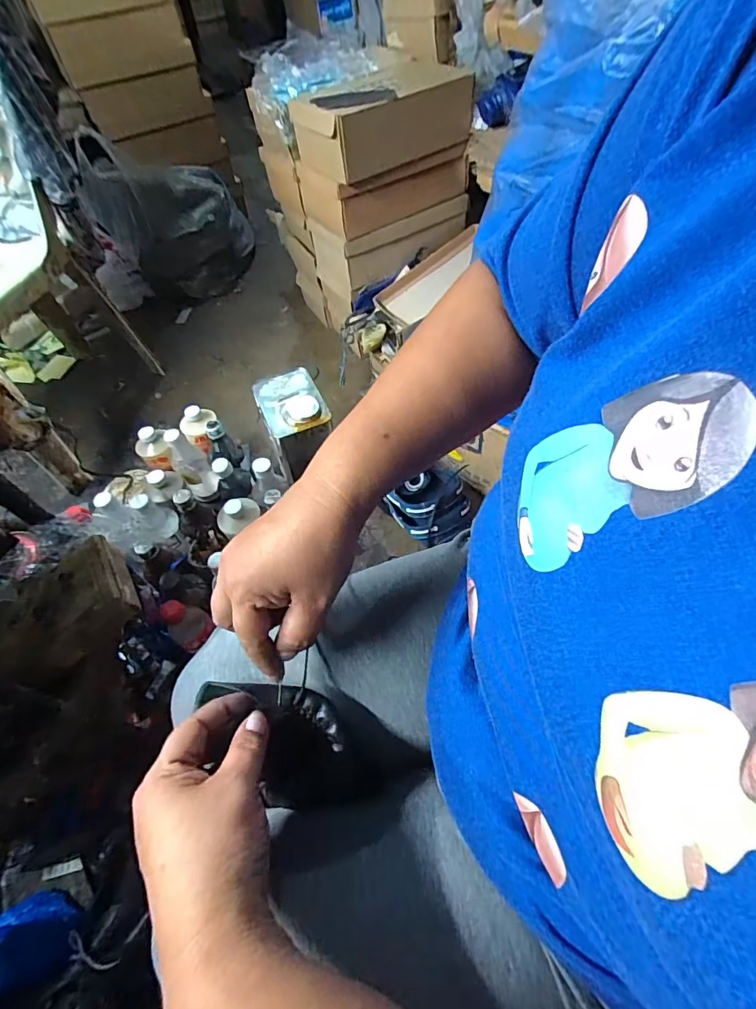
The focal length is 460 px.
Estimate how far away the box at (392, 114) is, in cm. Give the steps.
Opposite edges: (297, 150), (474, 89)
Real span: about 36.6 cm
Apparent span = sqrt((474 - 297)^2 + (150 - 89)^2) = 187 px
Depth = focal length * real span / apparent span = 460 * 36.6 / 187 = 90.0 cm
